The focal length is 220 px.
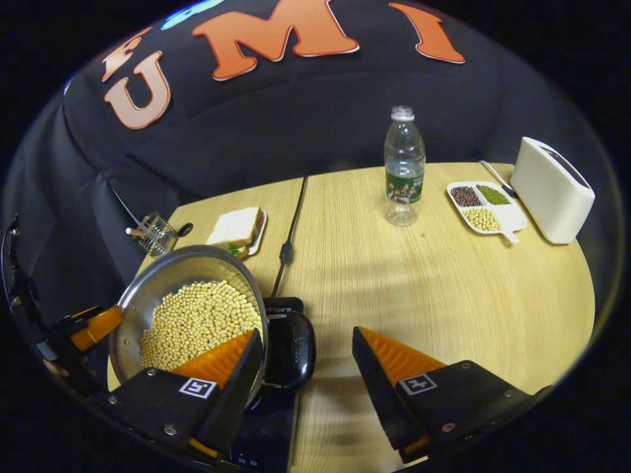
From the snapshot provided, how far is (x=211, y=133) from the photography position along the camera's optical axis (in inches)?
19.80

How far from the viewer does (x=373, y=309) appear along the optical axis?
0.27 meters

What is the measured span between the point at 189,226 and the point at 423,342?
62.3cm

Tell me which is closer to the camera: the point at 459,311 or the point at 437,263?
the point at 459,311

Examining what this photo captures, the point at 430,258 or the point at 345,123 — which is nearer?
the point at 430,258

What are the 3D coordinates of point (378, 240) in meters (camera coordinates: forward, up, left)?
(0.357, -0.006, -0.108)

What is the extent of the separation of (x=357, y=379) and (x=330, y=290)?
0.491ft

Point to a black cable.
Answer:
[290,230]

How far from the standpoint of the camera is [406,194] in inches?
12.18

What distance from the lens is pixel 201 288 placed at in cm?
23.7

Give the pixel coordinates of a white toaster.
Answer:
(553, 190)

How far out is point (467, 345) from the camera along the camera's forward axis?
18.6 centimetres

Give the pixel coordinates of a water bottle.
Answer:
(404, 164)

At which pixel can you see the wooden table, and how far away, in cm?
(441, 295), 25.1 cm

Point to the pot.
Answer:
[165,279]

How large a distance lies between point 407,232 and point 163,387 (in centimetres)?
38.5

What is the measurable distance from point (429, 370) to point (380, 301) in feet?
0.66

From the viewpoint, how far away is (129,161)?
52.1 cm

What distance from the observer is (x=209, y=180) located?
0.64 m

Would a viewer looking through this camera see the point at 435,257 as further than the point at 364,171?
No

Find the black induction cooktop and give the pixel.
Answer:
[270,427]

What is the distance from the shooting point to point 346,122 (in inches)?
19.49

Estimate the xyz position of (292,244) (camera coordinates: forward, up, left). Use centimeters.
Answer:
(39.7, -1.6, 4.1)
